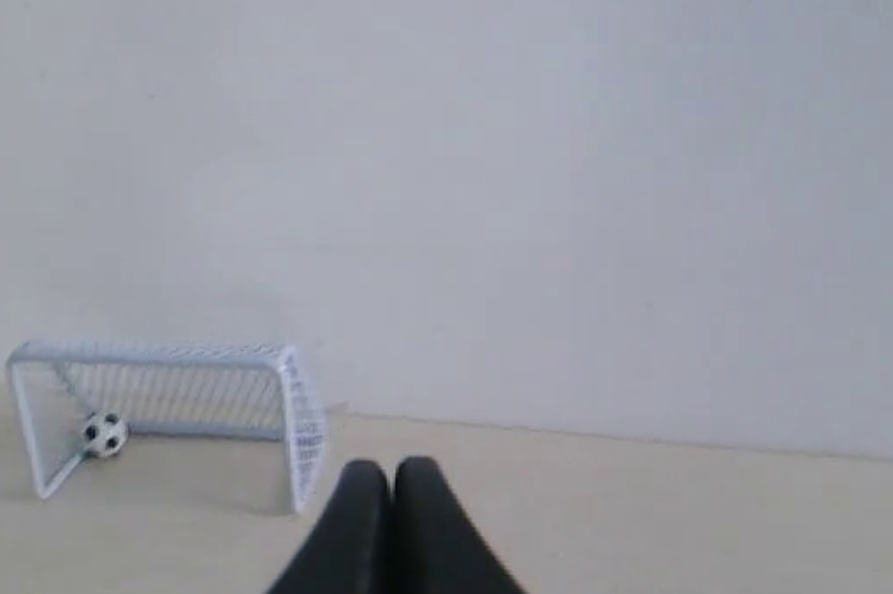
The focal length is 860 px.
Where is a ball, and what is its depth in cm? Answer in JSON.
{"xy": [106, 431], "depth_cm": 68.9}
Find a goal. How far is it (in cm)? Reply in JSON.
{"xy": [173, 391], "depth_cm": 72.4}
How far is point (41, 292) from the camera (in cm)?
74.3
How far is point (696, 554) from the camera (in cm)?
56.7
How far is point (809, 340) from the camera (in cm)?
61.2
